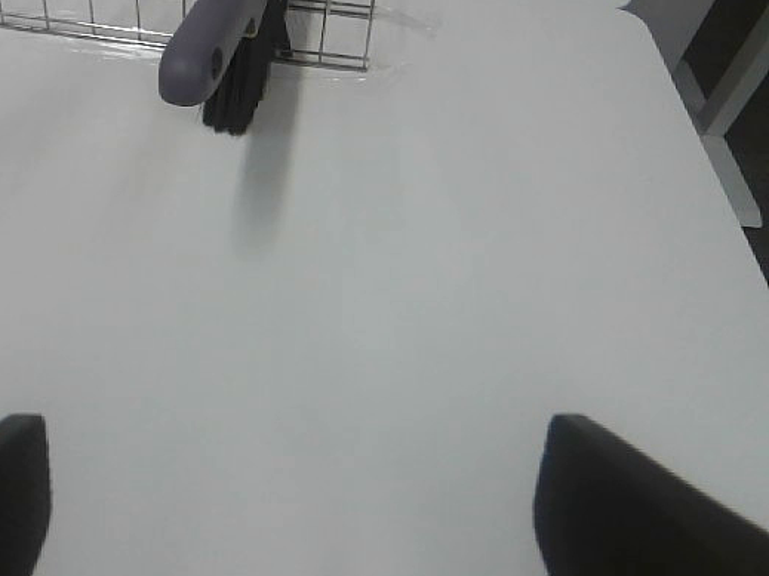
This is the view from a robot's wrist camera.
### Report the brush handle at column 227, row 9's offset above or below the gripper's aim line in the gripper frame. Use mm. Just the number. Use signs: + is down.
-63

### Estimate how far the brush handle at column 227, row 9 sits to the left or right of the gripper tips. Use mm. Just the number. Positive means right.
-30

### Does the TCP fall short of the brush handle at column 227, row 9 after 730 mm along its heading?
No.

